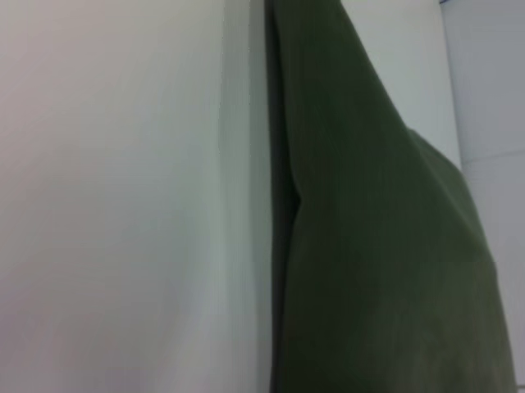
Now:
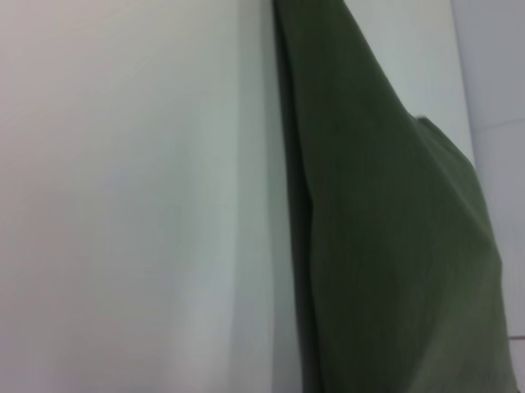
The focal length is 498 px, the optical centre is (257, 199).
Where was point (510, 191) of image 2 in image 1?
[502, 225]
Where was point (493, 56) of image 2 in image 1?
[485, 82]
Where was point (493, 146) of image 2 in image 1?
[484, 177]
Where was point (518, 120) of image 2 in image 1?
[510, 150]
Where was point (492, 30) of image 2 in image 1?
[485, 55]
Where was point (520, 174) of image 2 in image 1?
[512, 208]
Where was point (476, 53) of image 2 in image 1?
[467, 79]
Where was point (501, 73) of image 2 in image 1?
[494, 100]
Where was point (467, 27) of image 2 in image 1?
[458, 51]
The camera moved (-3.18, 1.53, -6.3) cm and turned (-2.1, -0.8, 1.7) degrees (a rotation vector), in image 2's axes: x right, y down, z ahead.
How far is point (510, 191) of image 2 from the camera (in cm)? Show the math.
Match in image 1: (502, 225)
Lens distortion: small
Corrected for the turn = (502, 225) rotated by (2.1, 0.8, -1.7) degrees = (511, 199)
Disparity in y = 199 - 191 = 8 px, too small to triangulate
Estimated depth ≈ 86.9 cm
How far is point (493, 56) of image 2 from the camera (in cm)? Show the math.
Match in image 1: (485, 82)
Lens distortion: small
Corrected for the turn = (485, 82) rotated by (2.1, 0.8, -1.7) degrees = (492, 55)
Disparity in x = 492 - 493 = -1 px, too small to triangulate
Estimated depth ≈ 97.5 cm
